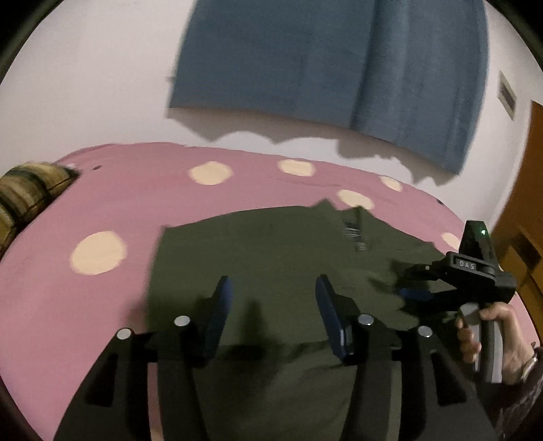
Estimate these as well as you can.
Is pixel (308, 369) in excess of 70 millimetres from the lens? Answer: yes
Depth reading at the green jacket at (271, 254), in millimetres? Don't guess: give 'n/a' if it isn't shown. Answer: It's about 301 millimetres away.
